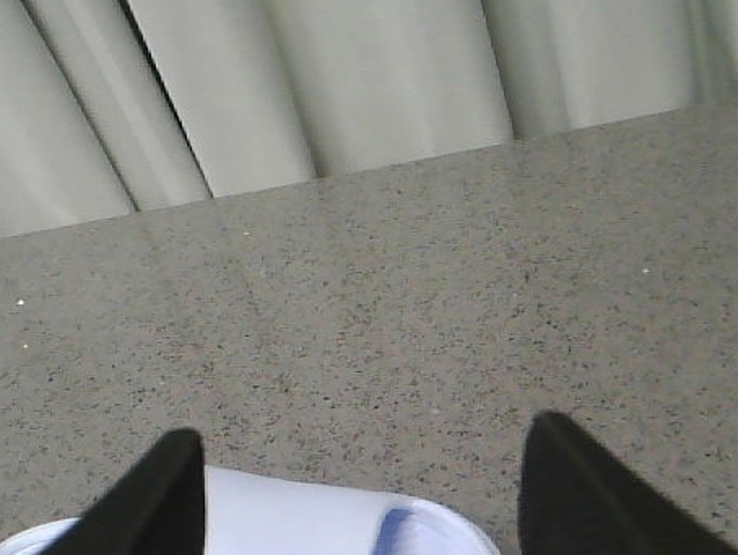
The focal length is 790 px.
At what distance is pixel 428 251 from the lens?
1.741ft

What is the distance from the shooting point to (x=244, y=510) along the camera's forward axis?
0.311m

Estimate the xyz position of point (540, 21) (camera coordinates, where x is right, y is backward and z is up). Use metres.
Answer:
(0.128, -0.594, 0.191)

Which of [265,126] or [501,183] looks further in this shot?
[265,126]

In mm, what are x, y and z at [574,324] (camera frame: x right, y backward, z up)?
(111, -430, -25)

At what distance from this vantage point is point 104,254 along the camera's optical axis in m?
0.656

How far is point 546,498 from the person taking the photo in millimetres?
102

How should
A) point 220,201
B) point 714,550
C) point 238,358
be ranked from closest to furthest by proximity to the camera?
point 714,550 → point 238,358 → point 220,201

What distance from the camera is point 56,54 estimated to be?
654mm

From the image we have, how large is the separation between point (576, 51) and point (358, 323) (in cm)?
27.7

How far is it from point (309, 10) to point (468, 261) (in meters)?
0.253

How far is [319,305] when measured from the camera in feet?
1.676

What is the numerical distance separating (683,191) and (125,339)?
37.8cm

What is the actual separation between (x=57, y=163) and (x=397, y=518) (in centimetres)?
50.5

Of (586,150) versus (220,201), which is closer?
(586,150)

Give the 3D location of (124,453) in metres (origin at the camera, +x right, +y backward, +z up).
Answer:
(-0.134, -0.440, -0.096)

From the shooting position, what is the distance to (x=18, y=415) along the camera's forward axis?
0.496 m

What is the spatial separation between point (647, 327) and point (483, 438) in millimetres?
107

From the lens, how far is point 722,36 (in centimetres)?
58.8

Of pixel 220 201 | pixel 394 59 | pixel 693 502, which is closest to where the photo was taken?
pixel 693 502

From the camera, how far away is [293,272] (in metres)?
0.555

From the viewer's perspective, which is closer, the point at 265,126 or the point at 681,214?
the point at 681,214

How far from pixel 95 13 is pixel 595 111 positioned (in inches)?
15.51
